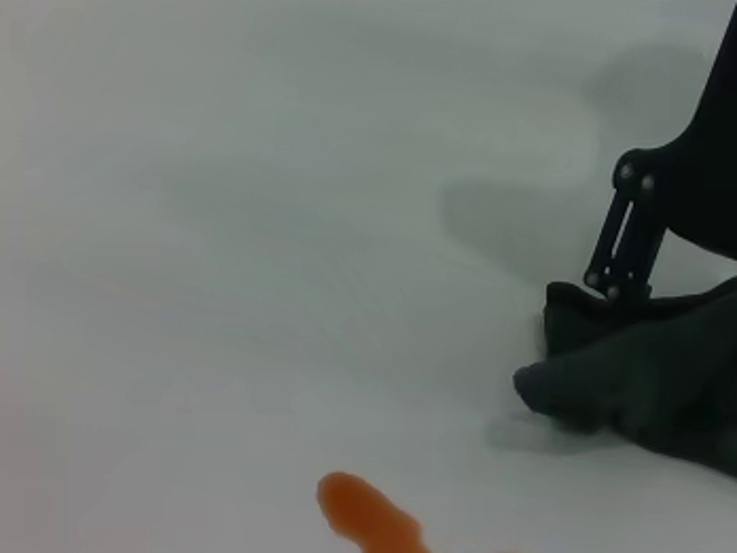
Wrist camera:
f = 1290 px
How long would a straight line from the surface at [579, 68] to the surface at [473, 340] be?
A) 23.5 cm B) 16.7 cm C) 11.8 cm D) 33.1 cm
A

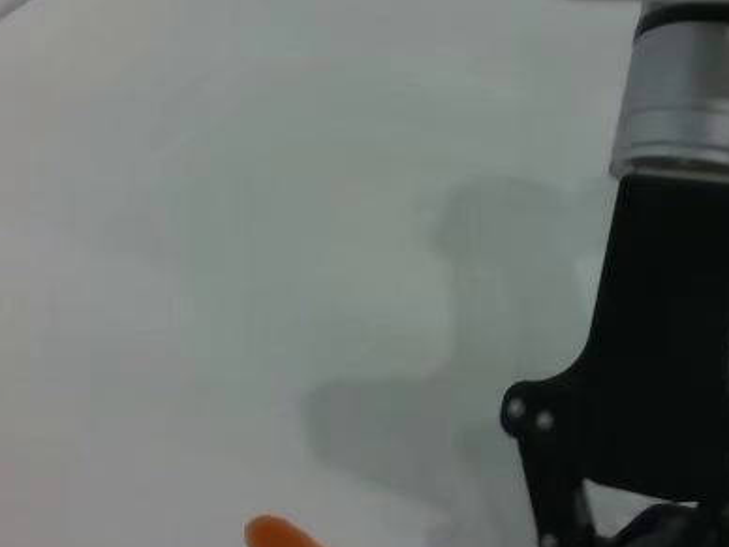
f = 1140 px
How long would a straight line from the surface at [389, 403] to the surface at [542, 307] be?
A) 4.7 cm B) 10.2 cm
B

